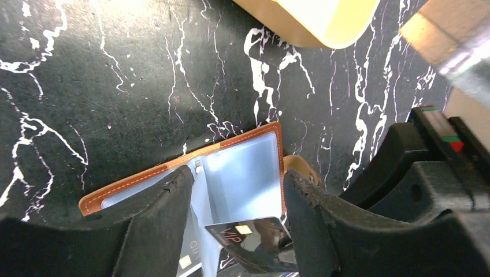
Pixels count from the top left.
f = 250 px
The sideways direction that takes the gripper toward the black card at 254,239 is right.
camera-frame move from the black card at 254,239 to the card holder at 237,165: 12 mm to the left, 49 mm up and 26 mm forward
